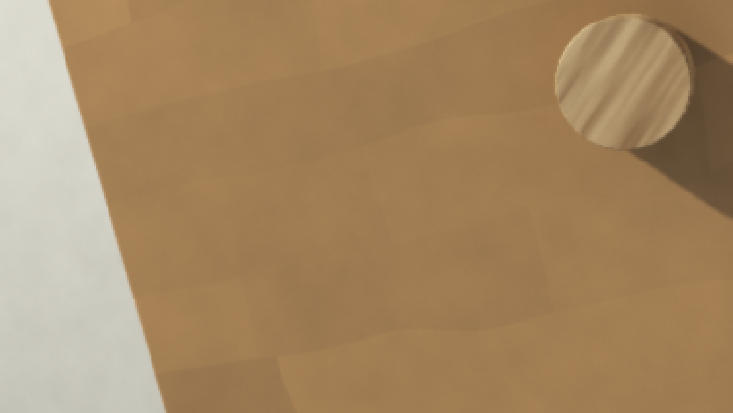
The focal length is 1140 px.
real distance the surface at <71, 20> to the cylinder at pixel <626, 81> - 222 millimetres.
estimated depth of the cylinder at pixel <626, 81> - 363 millimetres.
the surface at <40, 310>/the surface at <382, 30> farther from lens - The surface at <40, 310>.
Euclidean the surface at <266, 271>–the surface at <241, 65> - 80 millimetres.
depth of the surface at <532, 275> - 412 millimetres.
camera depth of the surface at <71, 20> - 452 millimetres.
